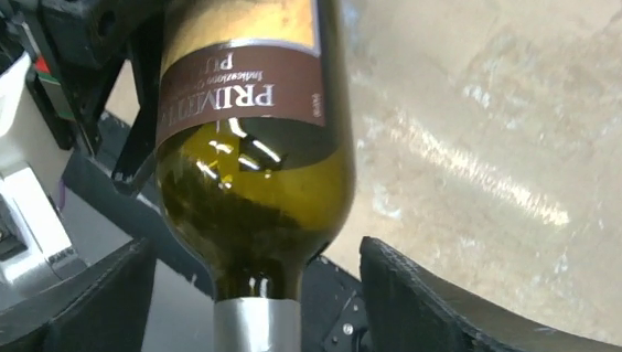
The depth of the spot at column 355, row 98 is 0.53 meters.
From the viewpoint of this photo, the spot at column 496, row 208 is 0.50 meters away.
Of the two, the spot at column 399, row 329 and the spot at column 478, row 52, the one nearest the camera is the spot at column 399, row 329.
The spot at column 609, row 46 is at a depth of 0.49 meters.
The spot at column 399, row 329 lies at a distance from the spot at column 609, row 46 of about 0.48 meters.
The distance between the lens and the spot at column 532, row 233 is 0.49 meters.
